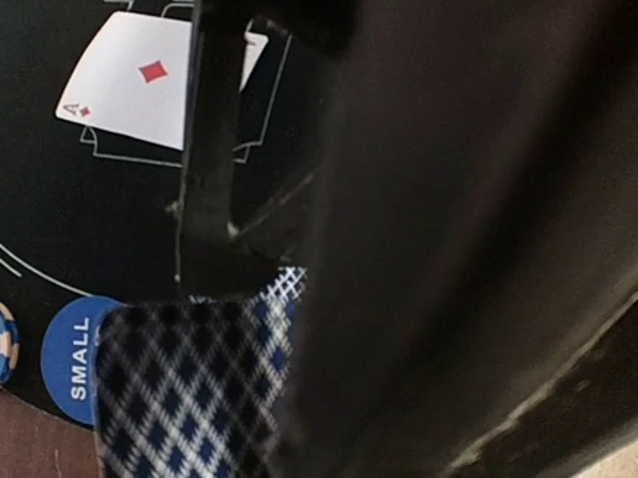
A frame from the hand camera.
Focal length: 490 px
Work out how far the spot at <147, 110> is from the camera's viewpoint. [cm] Roughly 19.8 centimetres.
how far away is the spot at <40, 148> from the camera in this shot
[cm] Looks like 19.8 centimetres.
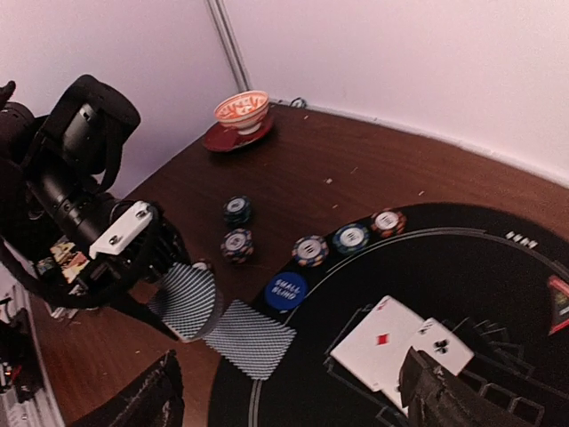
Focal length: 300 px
Work out how far the spot at <497, 391> is from the camera's viewpoint. [cm] Roughly 19.7 centimetres.
how far away is the spot at <487, 173> from the camera in this shot
[cm] Looks like 38.4 centimetres.
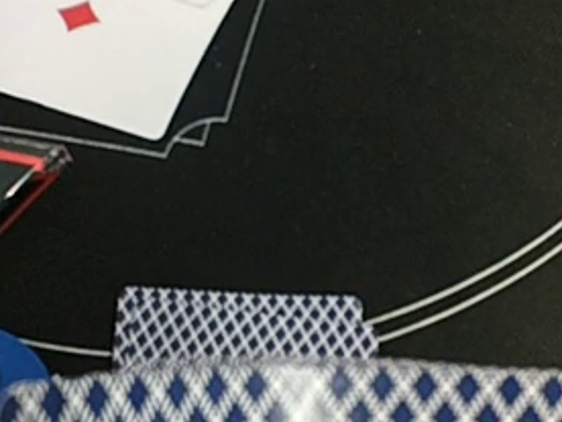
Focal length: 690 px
Work out how far the spot at <465, 384> is from the camera's viewpoint. [cm] Roughly 6.0 centimetres.
how far away is the spot at <172, 337> from the camera in this shot
[cm] Looks like 16.8 centimetres.
